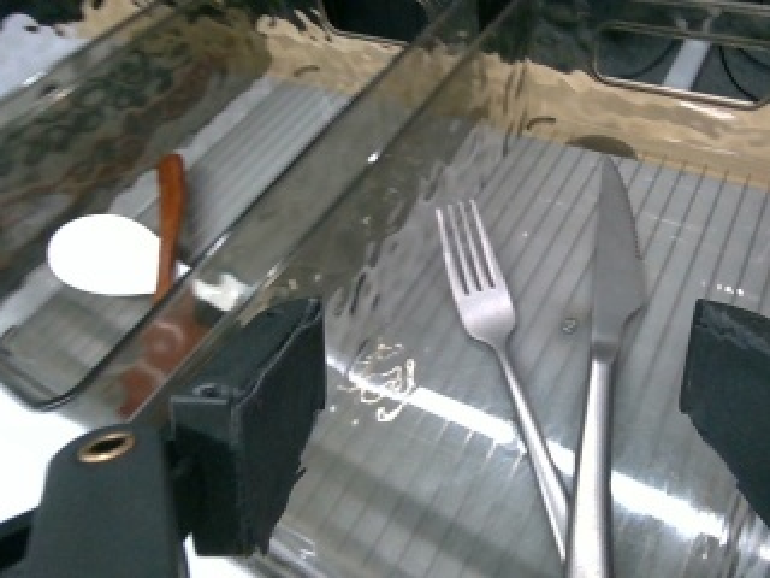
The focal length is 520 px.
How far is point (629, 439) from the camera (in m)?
0.192
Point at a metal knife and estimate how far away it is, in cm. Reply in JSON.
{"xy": [619, 292], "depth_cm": 22.8}
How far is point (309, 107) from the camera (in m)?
0.341
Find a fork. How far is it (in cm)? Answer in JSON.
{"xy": [482, 297], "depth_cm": 23.2}
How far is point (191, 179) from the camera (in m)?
0.315
